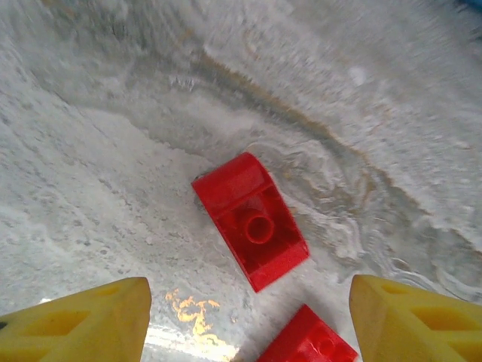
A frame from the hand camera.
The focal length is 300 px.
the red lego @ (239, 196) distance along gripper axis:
5 centimeters
